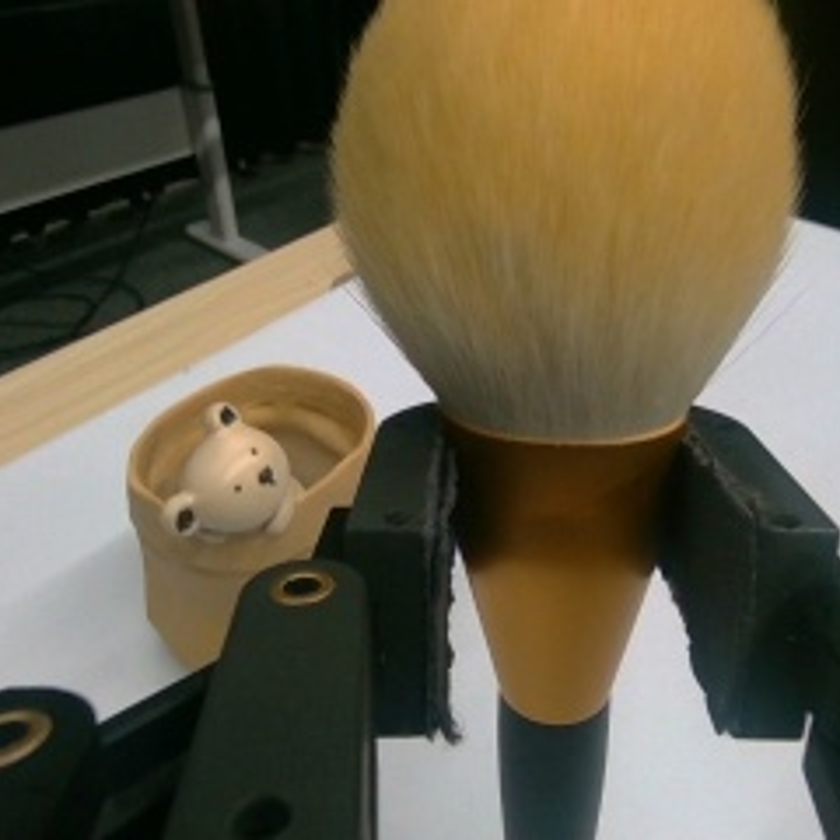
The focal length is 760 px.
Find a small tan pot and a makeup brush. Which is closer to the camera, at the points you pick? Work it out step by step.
Small tan pot: at (292, 400), depth: about 26.9 cm
Makeup brush: at (565, 162), depth: about 6.5 cm
Comparison: 6.5 < 26.9
Answer: makeup brush
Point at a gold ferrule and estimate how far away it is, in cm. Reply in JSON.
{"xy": [558, 498], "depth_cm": 8.6}
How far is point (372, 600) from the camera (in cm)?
7.3
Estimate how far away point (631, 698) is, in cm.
25.9
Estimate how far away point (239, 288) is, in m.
0.495
